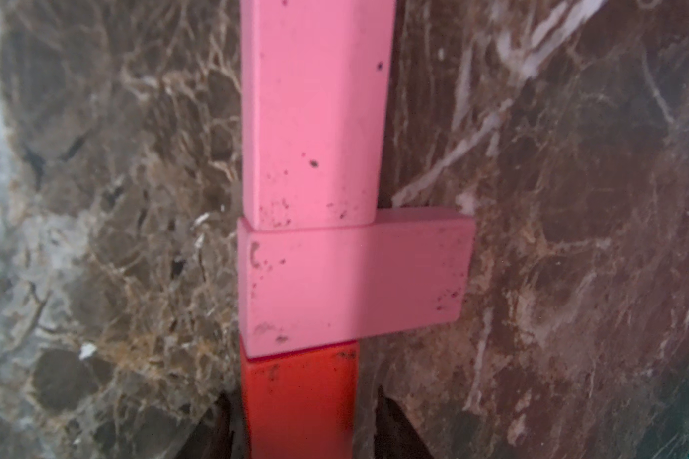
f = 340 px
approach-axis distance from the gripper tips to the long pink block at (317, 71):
0.9 centimeters.
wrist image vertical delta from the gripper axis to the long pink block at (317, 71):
8.3 centimeters up.
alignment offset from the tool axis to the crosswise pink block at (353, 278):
1.3 centimeters to the right, 3.9 centimeters up.
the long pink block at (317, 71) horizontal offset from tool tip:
0.3 centimeters to the right.
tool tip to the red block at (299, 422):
0.6 centimeters.
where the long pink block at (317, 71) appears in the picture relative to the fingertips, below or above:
Above.
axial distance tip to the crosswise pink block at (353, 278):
0.6 centimeters.
